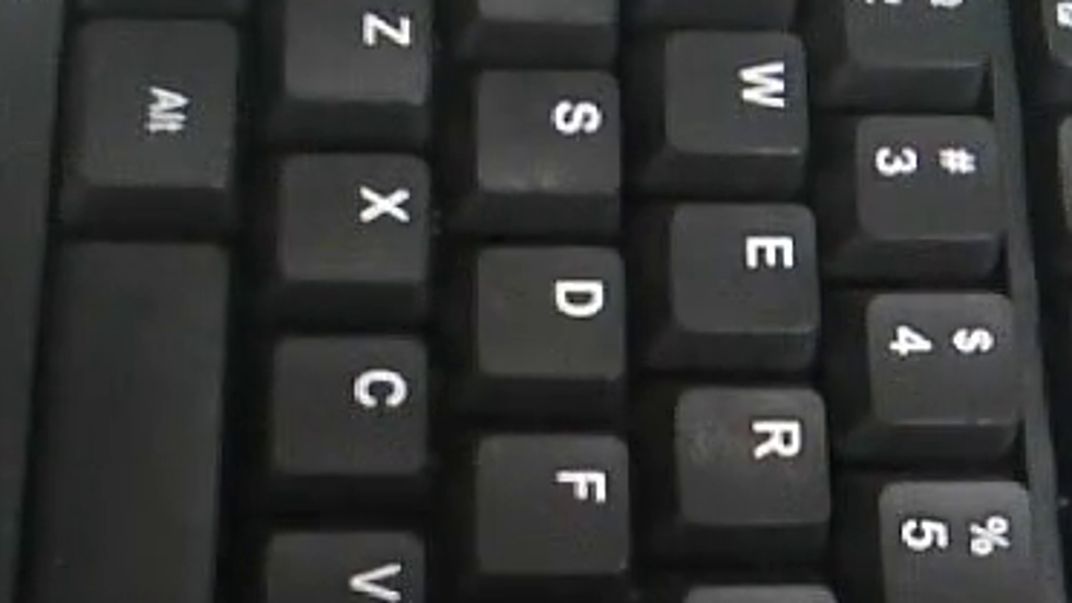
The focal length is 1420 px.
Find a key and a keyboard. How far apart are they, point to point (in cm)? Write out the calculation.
Key: at (151, 96), depth ≈ 14.2 cm
Keyboard: at (450, 304), depth ≈ 13.9 cm
Difference across the image ≈ 3.6 cm
Depth difference = 14.2 − 13.9 = 0.3 cm
Total distance = √(difference across the image² + depth difference²) = √(3.6² + 0.3²) = 3.6 cm
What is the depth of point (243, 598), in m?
0.132
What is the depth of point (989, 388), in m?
0.138
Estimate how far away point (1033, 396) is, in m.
0.140
